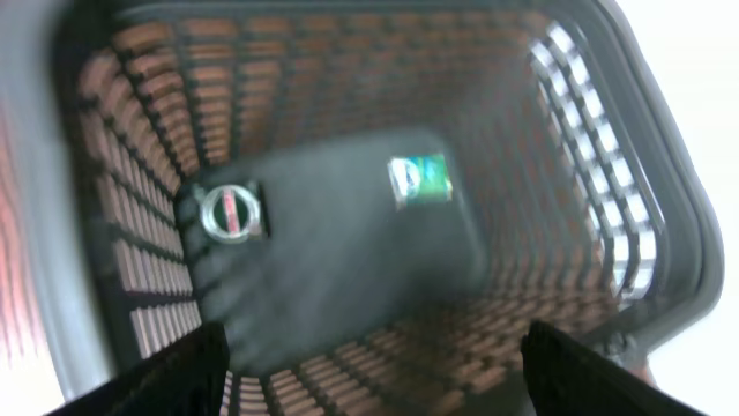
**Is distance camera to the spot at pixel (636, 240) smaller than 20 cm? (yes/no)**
No

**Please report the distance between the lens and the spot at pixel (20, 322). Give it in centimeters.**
The camera is separated from the spot at pixel (20, 322) by 33.6 cm.

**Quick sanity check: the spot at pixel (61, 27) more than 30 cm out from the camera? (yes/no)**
No

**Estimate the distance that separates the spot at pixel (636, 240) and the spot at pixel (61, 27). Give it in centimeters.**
The distance from the spot at pixel (636, 240) to the spot at pixel (61, 27) is 43.6 cm.

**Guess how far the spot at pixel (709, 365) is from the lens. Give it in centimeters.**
From where the picture was taken, the spot at pixel (709, 365) is about 44.7 cm away.

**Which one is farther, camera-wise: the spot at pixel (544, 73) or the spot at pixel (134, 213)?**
Comparing the spot at pixel (544, 73) with the spot at pixel (134, 213), the object at greater depth is the spot at pixel (544, 73).

